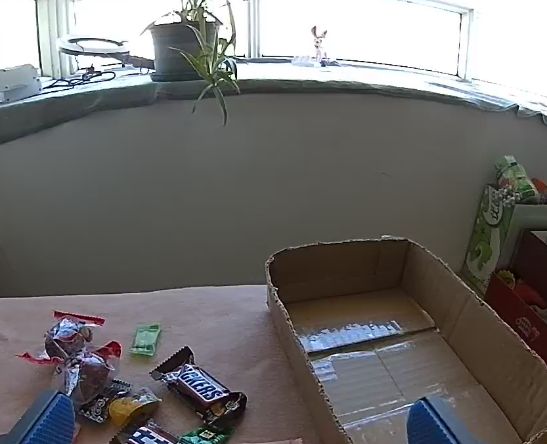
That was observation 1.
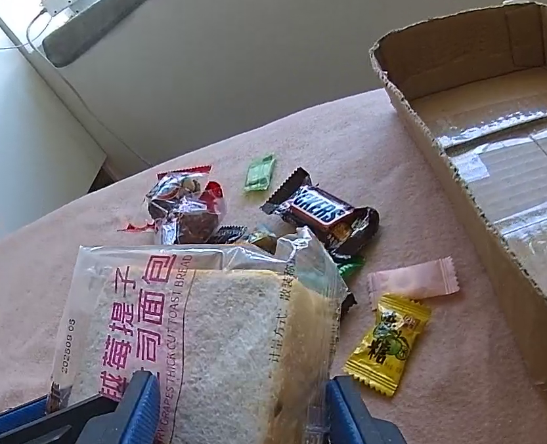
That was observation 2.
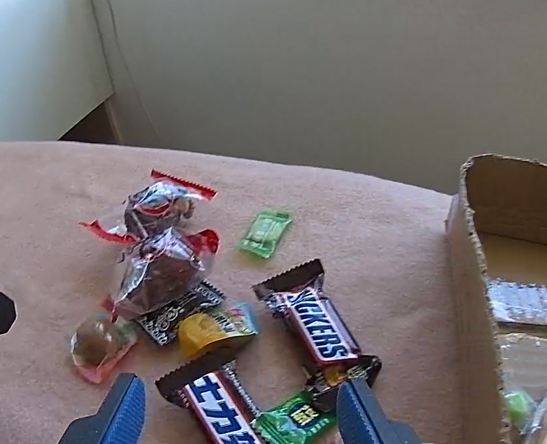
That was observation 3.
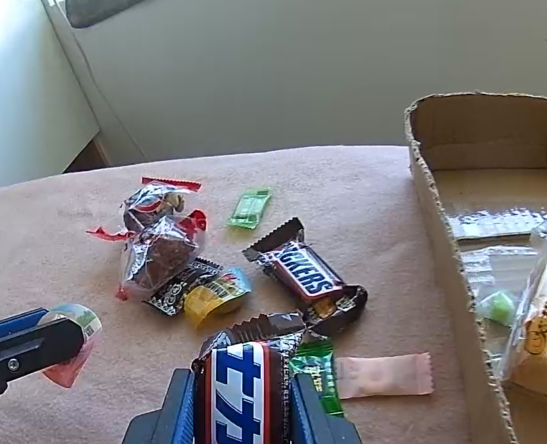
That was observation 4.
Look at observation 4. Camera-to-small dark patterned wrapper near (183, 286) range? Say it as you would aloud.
twenty-five centimetres
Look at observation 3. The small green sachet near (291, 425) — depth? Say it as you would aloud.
sixteen centimetres
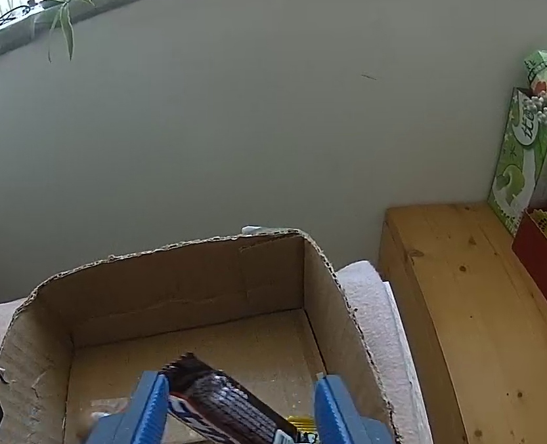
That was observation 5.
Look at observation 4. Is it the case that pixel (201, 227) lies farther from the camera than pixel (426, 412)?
yes
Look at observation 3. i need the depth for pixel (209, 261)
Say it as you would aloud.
twenty-five centimetres
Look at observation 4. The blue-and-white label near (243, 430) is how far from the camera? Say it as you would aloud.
nine centimetres
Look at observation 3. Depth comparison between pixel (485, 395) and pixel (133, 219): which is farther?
pixel (133, 219)
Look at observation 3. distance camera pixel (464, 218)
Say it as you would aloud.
twenty centimetres
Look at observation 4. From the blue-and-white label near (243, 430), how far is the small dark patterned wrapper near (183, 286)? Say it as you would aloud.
sixteen centimetres
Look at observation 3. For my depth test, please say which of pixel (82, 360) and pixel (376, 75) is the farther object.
pixel (376, 75)
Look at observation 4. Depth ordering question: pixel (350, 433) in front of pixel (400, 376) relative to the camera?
yes
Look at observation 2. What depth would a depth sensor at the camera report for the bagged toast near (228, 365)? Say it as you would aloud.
ten centimetres
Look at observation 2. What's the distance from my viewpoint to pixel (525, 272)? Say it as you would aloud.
twelve centimetres
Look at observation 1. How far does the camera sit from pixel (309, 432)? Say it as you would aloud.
twenty-seven centimetres
